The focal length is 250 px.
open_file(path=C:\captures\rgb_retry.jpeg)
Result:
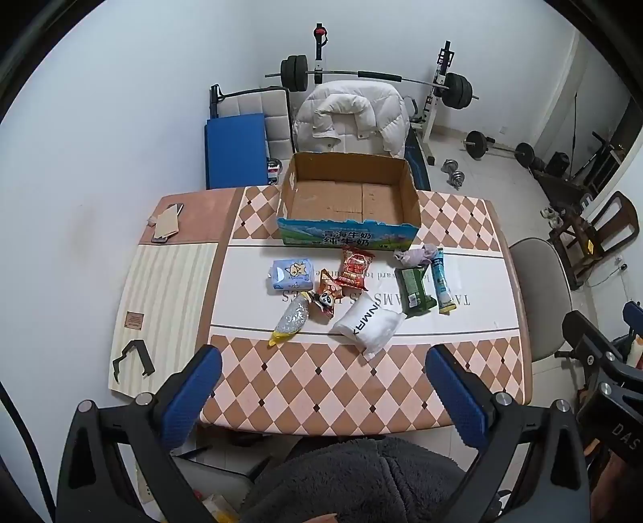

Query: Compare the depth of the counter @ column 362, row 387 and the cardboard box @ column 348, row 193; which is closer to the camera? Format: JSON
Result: {"value": "counter"}
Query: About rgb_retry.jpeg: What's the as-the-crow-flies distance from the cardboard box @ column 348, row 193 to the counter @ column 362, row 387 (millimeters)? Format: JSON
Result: {"value_mm": 521}
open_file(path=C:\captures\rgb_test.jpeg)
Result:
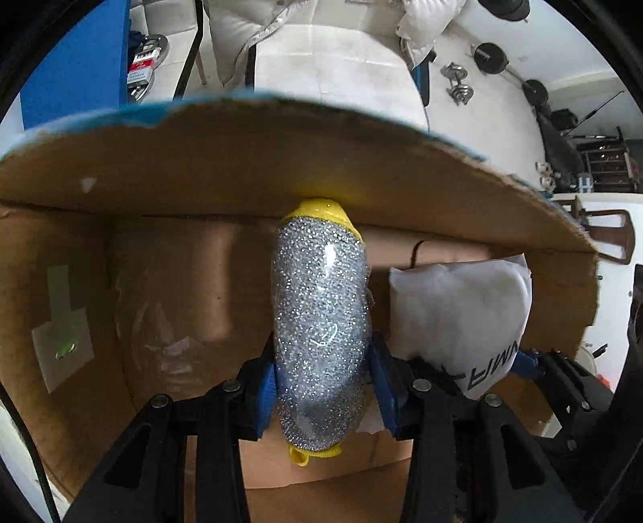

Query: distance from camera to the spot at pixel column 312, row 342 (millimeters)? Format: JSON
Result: {"value_mm": 77}
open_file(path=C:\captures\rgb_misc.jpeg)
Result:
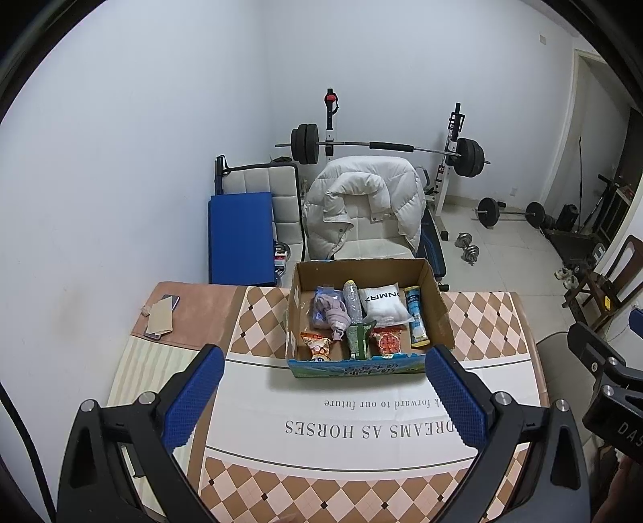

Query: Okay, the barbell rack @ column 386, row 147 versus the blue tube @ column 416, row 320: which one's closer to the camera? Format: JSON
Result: {"value": "blue tube"}
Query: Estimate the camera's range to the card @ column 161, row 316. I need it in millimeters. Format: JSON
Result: {"value_mm": 596}
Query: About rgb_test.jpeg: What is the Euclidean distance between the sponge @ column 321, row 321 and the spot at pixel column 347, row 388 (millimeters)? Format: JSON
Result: {"value_mm": 29}
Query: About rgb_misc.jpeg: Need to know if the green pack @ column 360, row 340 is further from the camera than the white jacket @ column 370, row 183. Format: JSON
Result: {"value": false}
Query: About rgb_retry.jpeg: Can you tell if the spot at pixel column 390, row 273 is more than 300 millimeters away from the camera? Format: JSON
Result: {"value": true}
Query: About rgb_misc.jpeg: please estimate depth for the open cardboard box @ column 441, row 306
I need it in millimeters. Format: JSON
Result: {"value_mm": 493}
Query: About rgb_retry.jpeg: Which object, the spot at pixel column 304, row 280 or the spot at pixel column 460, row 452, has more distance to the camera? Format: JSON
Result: {"value": "spot at pixel column 460, row 452"}
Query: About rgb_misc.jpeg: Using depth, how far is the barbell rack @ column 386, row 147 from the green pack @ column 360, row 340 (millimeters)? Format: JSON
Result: {"value_mm": 1551}
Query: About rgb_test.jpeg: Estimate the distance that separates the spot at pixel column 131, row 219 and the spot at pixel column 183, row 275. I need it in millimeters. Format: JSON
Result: {"value_mm": 43}
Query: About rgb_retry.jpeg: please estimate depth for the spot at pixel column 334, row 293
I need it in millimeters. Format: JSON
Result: {"value_mm": 530}
